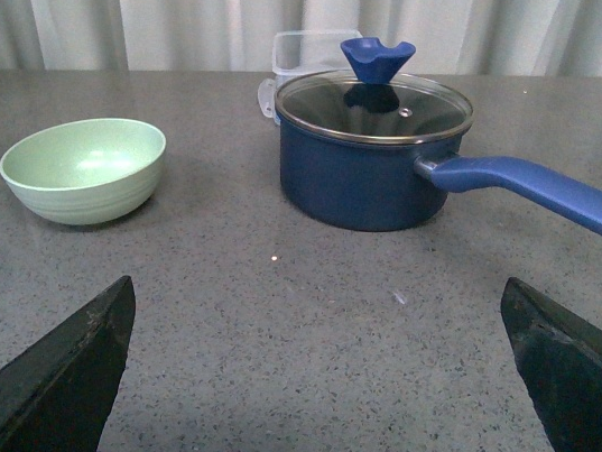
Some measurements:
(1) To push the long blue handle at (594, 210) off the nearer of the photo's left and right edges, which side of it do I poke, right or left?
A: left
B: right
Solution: A
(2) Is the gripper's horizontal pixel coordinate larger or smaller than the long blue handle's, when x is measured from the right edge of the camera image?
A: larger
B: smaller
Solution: A
